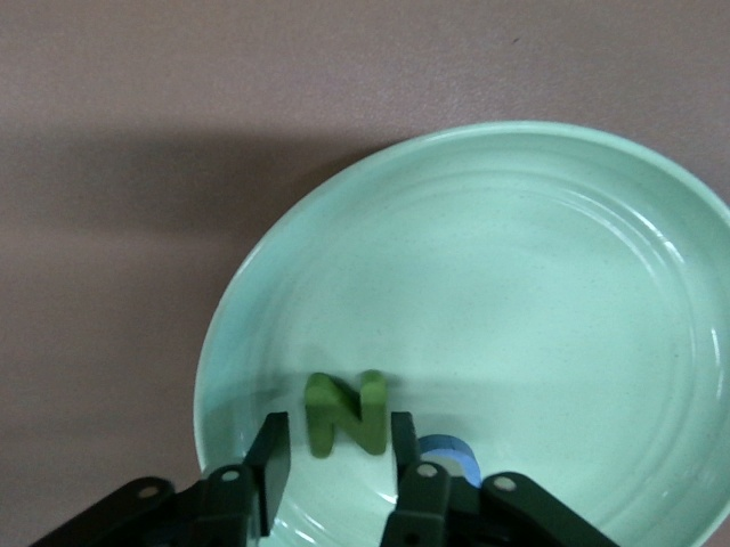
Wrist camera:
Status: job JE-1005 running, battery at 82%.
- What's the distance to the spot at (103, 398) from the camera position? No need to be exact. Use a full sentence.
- The range from the camera to the spot at (103, 398) is 17cm.
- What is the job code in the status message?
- JE-1005
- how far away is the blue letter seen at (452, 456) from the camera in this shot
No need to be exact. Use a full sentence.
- Relative to the camera, the blue letter seen at (452, 456) sits at a depth of 17cm.
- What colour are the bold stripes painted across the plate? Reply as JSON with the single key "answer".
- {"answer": "The plate has no bold stripes; it is a plain pale green."}
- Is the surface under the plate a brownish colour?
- Yes, it's brownish.
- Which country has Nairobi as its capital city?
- Nairobi is the capital of Kenya.
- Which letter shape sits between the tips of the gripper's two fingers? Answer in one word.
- N
